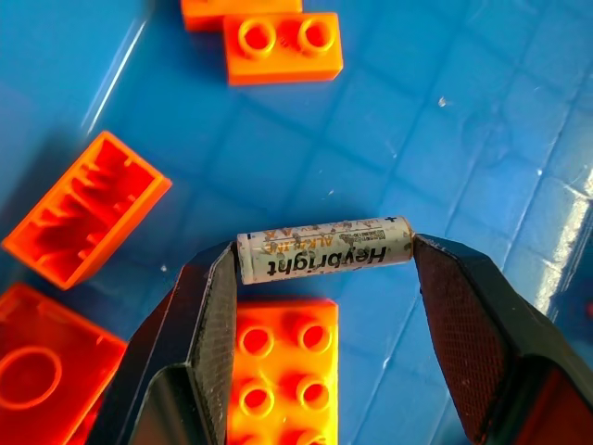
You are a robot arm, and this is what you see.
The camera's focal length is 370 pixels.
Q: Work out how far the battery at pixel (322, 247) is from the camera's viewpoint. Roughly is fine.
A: Maybe 10 cm.
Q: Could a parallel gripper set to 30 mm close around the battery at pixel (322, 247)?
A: yes
